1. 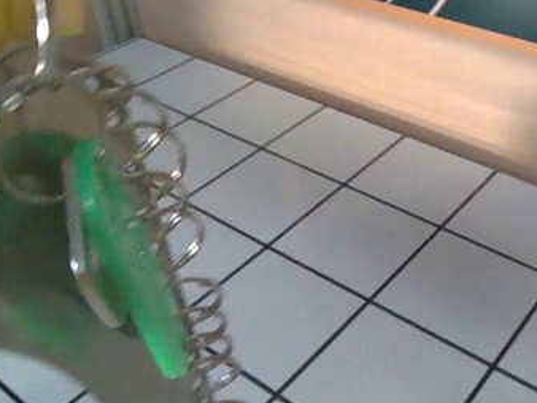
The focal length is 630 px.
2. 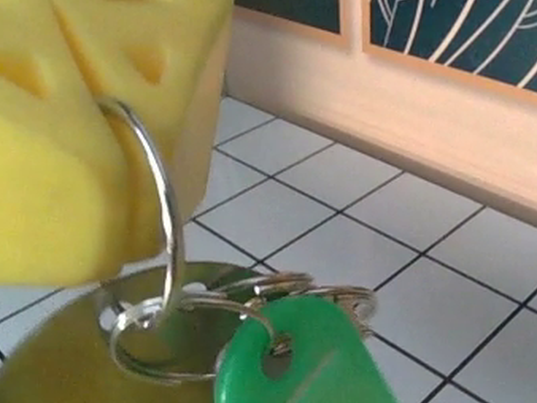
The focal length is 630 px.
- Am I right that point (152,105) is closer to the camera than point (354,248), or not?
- yes
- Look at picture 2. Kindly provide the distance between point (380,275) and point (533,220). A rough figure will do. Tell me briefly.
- ~7 inches
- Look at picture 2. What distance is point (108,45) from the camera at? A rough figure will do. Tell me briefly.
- Depth: 3 inches.
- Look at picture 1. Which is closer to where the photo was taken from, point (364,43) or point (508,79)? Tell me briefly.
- point (508,79)
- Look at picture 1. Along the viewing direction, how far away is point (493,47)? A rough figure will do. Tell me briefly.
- 21 inches.
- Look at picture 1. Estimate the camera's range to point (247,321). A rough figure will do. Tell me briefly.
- The camera is 17 inches from point (247,321).
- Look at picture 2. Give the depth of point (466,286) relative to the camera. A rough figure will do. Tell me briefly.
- Roughly 19 inches from the viewpoint.
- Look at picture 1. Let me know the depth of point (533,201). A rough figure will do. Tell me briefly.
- About 20 inches from the camera.
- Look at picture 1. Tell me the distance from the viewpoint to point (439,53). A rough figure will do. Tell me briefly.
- Looks like 22 inches.
